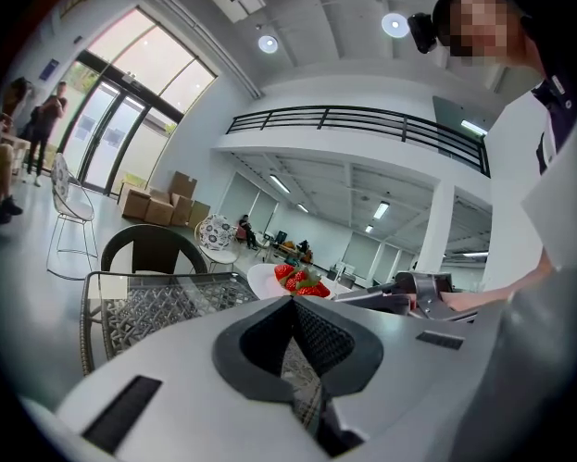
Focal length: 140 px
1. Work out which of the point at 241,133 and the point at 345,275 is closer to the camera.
the point at 241,133
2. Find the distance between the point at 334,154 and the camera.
about 1.75 m
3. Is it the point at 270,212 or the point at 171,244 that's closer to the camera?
the point at 171,244
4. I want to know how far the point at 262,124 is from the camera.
about 2.63 m
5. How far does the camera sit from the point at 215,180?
about 3.38 m
